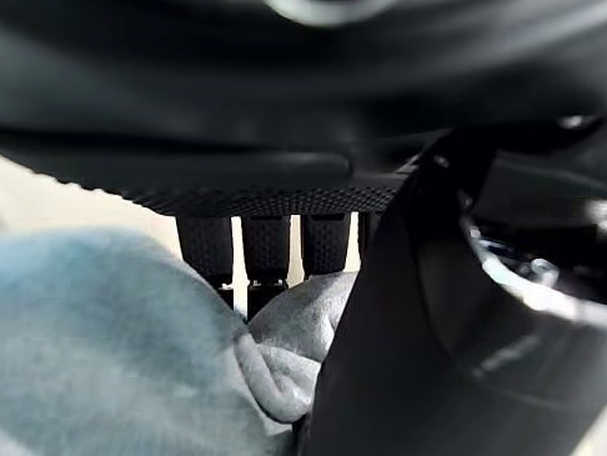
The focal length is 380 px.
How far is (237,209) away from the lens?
89 mm

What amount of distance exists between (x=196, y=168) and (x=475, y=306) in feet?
0.17

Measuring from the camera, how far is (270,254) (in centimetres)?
11.7

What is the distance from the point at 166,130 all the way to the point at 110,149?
0.43 inches

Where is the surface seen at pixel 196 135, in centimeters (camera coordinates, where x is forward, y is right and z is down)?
(6.2, -1.8, -1.5)

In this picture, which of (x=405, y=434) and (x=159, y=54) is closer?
(x=159, y=54)

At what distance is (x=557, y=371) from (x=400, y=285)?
0.03 metres

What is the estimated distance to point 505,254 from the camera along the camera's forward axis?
63mm

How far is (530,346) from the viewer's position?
0.06 m

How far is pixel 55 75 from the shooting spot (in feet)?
0.18

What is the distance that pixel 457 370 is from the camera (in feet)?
0.22

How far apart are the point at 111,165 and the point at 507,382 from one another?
0.253ft

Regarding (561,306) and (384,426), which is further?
(384,426)

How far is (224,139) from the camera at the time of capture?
0.207 feet

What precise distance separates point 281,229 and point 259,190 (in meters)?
0.03

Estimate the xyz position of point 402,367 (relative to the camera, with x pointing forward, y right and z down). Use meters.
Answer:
(0.075, 0.020, 0.028)

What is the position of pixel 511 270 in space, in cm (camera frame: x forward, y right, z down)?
(6.3, 3.4, 0.7)

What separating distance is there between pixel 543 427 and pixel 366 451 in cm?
3.5

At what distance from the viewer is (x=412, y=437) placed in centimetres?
7.5

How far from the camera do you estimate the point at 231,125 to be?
0.06 m
